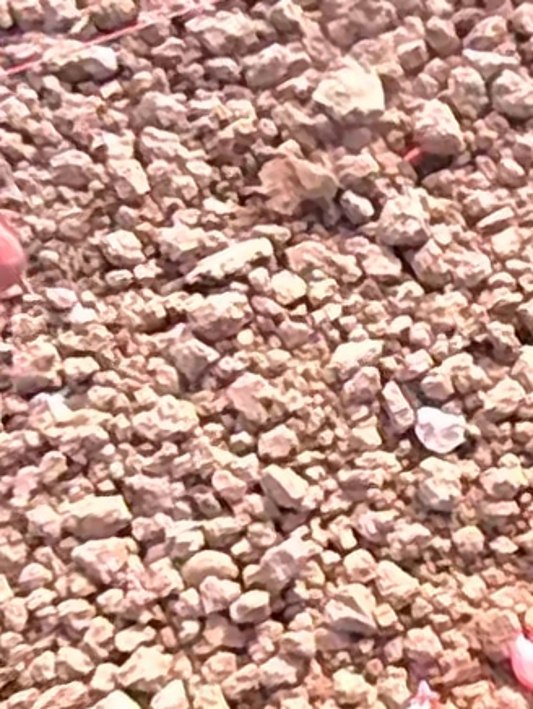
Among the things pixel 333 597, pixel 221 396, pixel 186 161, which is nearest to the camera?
pixel 333 597

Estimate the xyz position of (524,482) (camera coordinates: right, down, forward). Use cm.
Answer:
(12.1, 6.0, 45.0)

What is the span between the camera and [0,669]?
0.42 m

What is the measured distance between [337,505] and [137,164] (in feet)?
0.68

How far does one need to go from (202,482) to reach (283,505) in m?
0.04

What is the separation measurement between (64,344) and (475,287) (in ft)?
0.68

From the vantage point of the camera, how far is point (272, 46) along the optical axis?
21.54 inches

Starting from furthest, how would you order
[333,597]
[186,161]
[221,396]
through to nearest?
[186,161]
[221,396]
[333,597]

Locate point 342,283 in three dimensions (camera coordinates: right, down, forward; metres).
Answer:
(0.039, -0.037, 0.497)

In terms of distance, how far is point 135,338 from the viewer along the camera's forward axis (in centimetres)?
48.4

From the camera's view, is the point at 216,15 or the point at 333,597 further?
the point at 216,15

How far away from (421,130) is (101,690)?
12.58 inches

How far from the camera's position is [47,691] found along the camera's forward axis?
41.6 centimetres

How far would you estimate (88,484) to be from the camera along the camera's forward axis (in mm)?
459

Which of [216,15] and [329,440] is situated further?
[216,15]

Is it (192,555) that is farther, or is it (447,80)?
(447,80)

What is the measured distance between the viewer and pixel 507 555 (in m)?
0.44

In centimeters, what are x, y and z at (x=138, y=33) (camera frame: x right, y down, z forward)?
(-7.2, -18.3, 55.8)

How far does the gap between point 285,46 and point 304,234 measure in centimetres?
11.9

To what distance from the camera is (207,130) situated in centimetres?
53.1

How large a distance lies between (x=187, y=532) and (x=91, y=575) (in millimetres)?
46

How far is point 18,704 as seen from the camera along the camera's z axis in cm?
41.9

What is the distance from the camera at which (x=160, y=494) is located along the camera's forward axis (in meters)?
0.45
